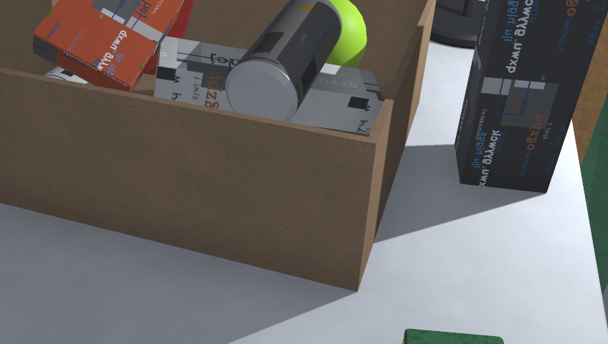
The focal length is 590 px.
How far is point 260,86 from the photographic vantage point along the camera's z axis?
396 mm

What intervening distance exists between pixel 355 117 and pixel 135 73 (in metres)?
0.188

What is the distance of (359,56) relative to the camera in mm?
541

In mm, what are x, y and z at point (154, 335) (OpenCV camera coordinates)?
(-94, 102, 369)

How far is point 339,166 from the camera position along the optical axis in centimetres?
35.4

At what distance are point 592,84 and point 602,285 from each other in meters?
0.608

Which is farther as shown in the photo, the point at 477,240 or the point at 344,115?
the point at 344,115

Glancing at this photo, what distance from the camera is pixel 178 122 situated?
373mm

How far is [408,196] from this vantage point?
19.66 inches

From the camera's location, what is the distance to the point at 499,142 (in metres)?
0.489

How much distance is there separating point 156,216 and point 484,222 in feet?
0.842

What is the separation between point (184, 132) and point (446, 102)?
359 millimetres

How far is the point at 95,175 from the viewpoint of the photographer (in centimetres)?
42.2

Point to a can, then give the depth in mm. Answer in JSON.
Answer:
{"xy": [285, 60], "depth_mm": 399}

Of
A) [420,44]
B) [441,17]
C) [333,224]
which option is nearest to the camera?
[333,224]

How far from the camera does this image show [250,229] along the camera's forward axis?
40.4 centimetres

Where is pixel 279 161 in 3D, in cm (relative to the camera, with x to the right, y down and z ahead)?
(-1.5, -0.6, 36.6)

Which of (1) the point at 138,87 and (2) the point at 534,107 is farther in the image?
(1) the point at 138,87
